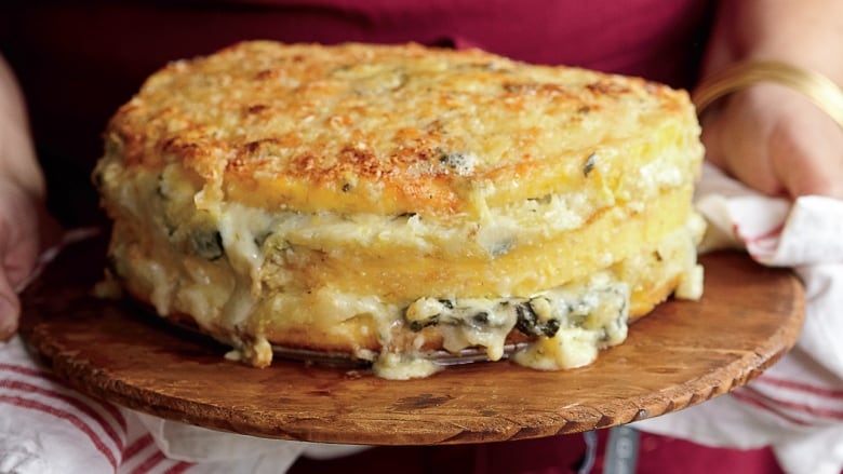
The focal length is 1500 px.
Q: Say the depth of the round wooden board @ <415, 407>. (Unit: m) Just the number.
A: 0.557
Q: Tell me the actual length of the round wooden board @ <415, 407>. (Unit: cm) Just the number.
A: 29.0
